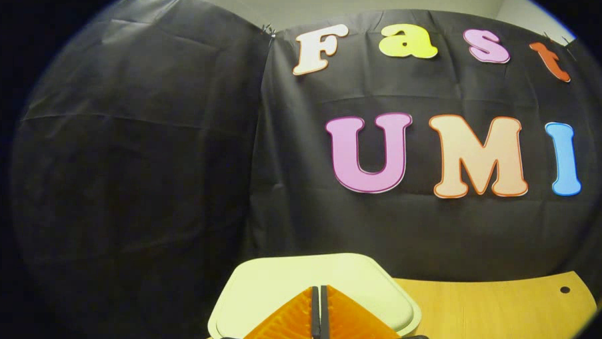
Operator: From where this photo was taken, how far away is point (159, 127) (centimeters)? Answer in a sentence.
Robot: By my estimate, point (159, 127) is 51.9 cm from the camera.
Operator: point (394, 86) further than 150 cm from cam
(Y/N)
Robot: N
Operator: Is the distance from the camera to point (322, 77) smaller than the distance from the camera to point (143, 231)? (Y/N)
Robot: N
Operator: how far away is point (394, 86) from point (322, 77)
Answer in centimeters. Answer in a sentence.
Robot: In the real scene, point (322, 77) and point (394, 86) are separated by 29.5 cm, point to point.
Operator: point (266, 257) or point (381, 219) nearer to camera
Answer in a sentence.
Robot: Of point (266, 257) and point (381, 219), the camera is closer to point (381, 219).
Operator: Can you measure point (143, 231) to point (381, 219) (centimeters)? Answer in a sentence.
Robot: The estimated distance from point (381, 219) to point (143, 231) is 76.4 cm.
